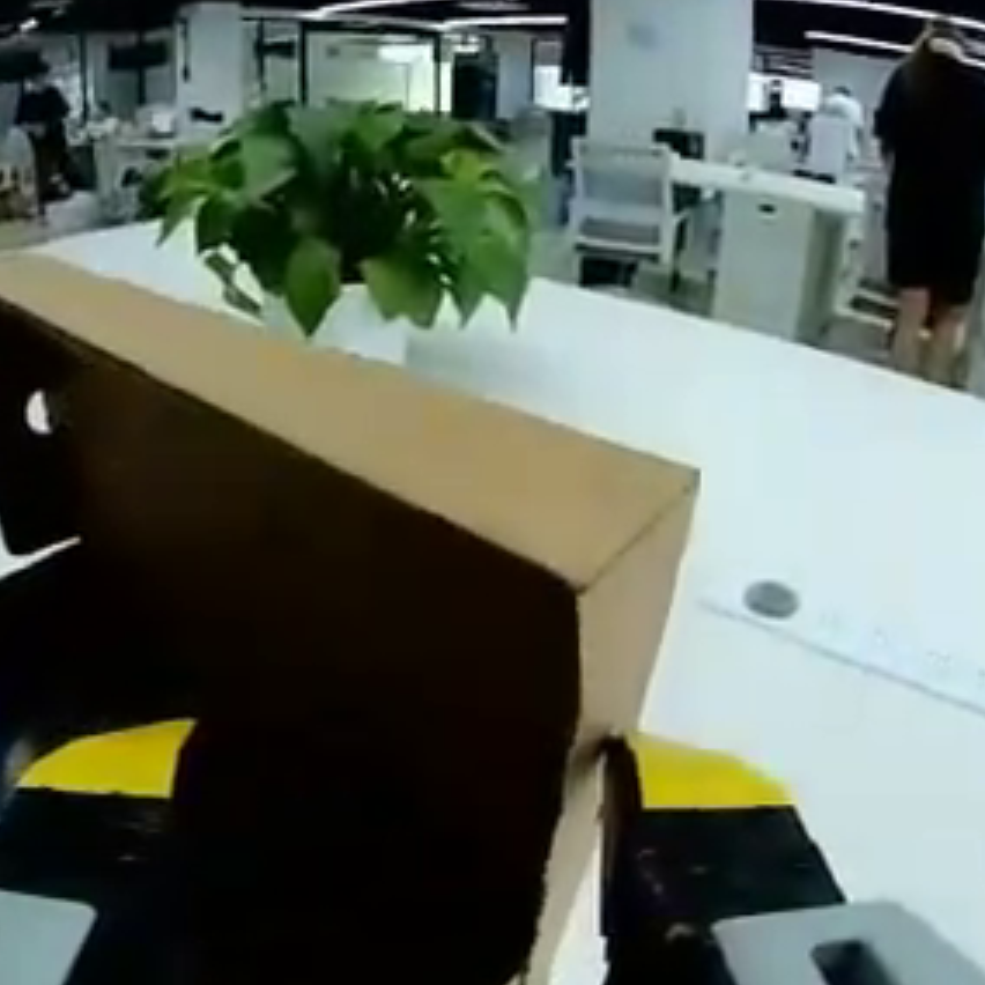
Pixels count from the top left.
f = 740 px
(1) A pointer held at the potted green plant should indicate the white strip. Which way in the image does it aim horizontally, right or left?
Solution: right
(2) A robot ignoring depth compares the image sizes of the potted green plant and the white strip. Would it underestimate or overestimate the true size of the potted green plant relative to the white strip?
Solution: underestimate
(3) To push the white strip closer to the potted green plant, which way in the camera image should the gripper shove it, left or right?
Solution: left
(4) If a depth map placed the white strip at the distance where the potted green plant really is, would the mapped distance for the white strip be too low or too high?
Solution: too high
